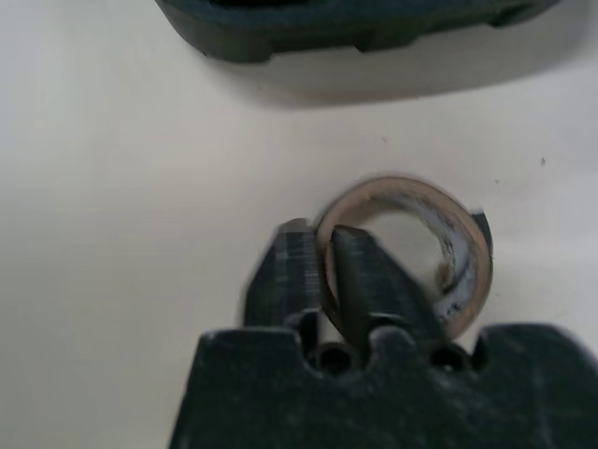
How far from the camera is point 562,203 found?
11.5cm

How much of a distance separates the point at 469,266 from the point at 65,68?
129 mm

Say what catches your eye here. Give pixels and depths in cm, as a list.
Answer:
- tape roll [439,244]: 11.0 cm

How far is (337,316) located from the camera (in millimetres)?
96

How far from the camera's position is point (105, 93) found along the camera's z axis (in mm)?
106

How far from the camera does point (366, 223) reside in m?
0.108

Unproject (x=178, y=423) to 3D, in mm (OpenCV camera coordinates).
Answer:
(-15, 26, 47)

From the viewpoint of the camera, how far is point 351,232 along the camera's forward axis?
4.08 inches

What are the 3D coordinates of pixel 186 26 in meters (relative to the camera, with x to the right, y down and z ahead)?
(-0.029, -0.052, 0.098)

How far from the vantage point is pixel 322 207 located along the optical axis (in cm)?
10.5

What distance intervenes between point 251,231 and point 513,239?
0.077 meters

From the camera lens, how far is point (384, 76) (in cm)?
11.3

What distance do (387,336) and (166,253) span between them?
6.8 cm

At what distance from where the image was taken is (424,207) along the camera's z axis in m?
0.108

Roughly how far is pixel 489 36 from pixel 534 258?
7.1cm
